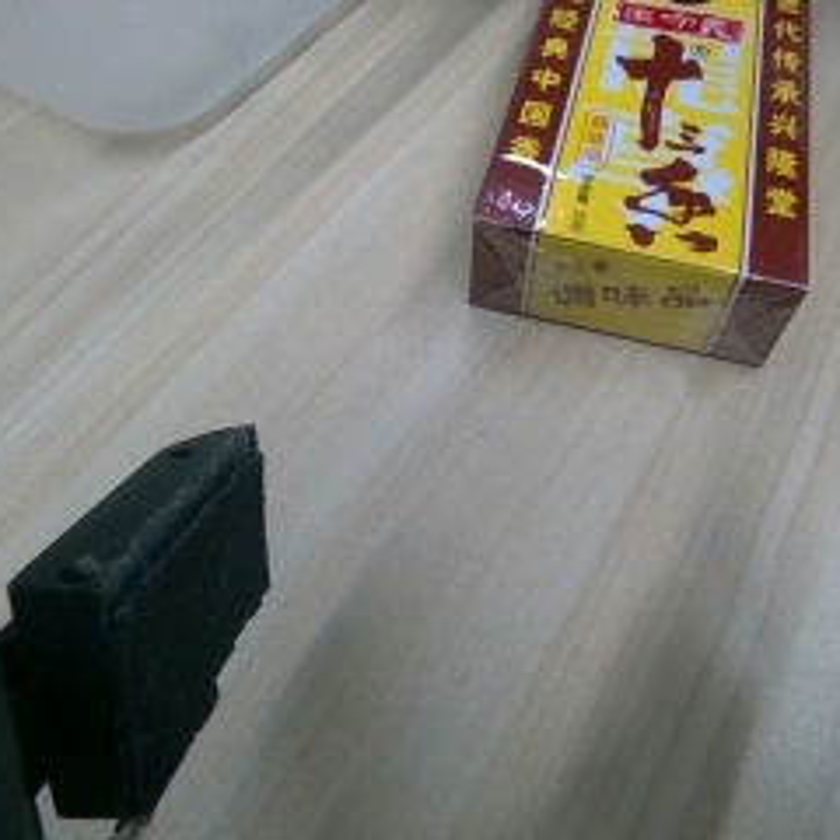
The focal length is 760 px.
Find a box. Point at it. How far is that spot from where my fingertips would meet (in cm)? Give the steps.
Where the fingertips would meet: pixel (561, 470), depth ≈ 11.4 cm
Box: pixel (638, 218), depth ≈ 13.4 cm
Forward = object depth - fingertip depth = 13.4 - 11.4 = 2.0 cm
Right of the fingertips ≈ 1.5 cm
Down from the fingertips ≈ -4.3 cm
Total distance = sqrt(forward^2 + right^2 + down^2) = sqrt(2.0^2 + 1.5^2 + (-4.3)^2) = 5.0 cm
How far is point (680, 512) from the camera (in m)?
0.132
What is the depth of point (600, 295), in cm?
14.1
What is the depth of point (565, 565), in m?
0.126
